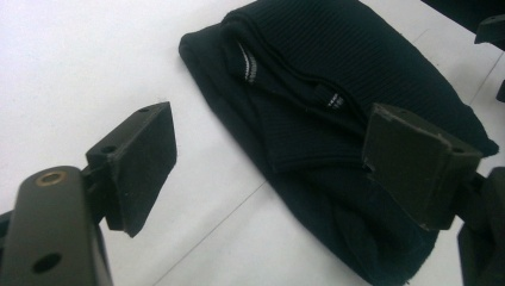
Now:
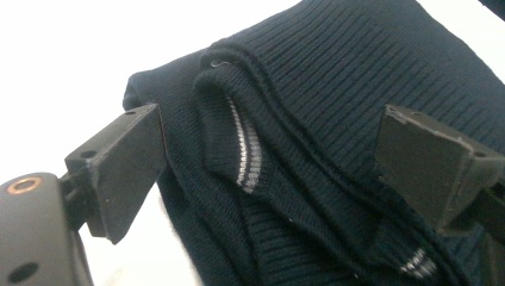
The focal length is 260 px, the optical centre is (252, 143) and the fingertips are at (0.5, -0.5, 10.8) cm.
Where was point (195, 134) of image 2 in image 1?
[222, 57]
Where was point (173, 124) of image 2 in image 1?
[209, 55]
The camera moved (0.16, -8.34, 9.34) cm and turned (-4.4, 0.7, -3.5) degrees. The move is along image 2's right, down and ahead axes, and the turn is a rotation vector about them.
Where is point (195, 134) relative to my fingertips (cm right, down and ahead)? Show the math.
Match in image 1: (222, 57)
Lens distortion: small
Corrected for the turn = (222, 57) rotated by (4.4, -0.7, 3.5) degrees = (224, 32)
Disparity in y = 32 - 134 = -102 px
Pixels from centre = 32 - 143 = -111 px
Depth = (focal length * move down - pixels from centre * move ahead) / disparity = (260 * (-8.34) - (-111) * 9.34) / (-102) = (-2168.4 - (-1036.74)) / (-102) = -1131.66 / (-102) = 11.1 cm
Right of the camera = (x - centre x) * depth / focal length = (195 - 252) * 11.1 / 260 = -2.4 cm
Down from the camera = (y - centre y) * depth / focal length = (134 - 143) * 11.1 / 260 = -0.4 cm
From the fingertips = (right, down, depth) - fingertips = (-2.4, -0.4, 11.1) - (0.5, -0.5, 10.8) = (-2.9, 0.1, 0.3) cm
Between the fingers? maybe
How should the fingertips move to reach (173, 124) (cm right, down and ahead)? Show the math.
Match in image 1: (209, 55)
Lens distortion: small
Corrected for the turn = (209, 55) rotated by (4.4, -0.7, 3.5) degrees = (211, 29)
Disparity in y = 29 - 124 = -95 px
Pixels from centre = 29 - 143 = -114 px
Depth = (focal length * move down - pixels from centre * move ahead) / disparity = (260 * (-8.34) - (-114) * 9.34) / (-95) = (-2168.4 - (-1064.76)) / (-95) = -1103.64 / (-95) = 11.6 cm
Right of the camera = (x - centre x) * depth / focal length = (173 - 252) * 11.6 / 260 = -3.5 cm
Down from the camera = (y - centre y) * depth / focal length = (124 - 143) * 11.6 / 260 = -0.8 cm
From the fingertips = (right, down, depth) - fingertips = (-3.5, -0.8, 11.6) - (0.5, -0.5, 10.8) = (-4.0, -0.3, 0.8) cm
Between the fingers? maybe
